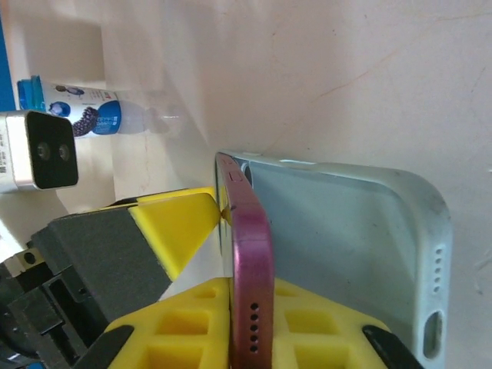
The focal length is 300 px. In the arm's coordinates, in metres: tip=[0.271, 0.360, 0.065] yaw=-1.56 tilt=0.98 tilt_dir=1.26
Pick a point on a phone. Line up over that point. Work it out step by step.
Phone: pixel (247, 249)
Where the gripper would land: (354, 252)
Offset right in the image ≈ 0.024 m (measured in the arm's xy plane; from this camera angle, the point appears left of the landing spot)
Offset up in the image ≈ 0.027 m
Image right, in the arm's axes = (cos(yaw), sin(yaw)) = (cos(-1.56), sin(-1.56)) = (0.011, -1.000)
Image up, in the arm's axes = (-sin(yaw), cos(yaw)) = (1.000, 0.011)
Move = offset right × image right + offset up × image up = 0.024 × (0.011, -1.000) + 0.027 × (1.000, 0.011) = (0.027, -0.024) m
Target = tip + move = (0.271, 0.360) + (0.027, -0.024) = (0.298, 0.336) m
Length of the move = √(0.027² + (-0.024)²) = 0.036 m
Lined up already (within 0.02 m)? 0.036 ≥ 0.02, so no
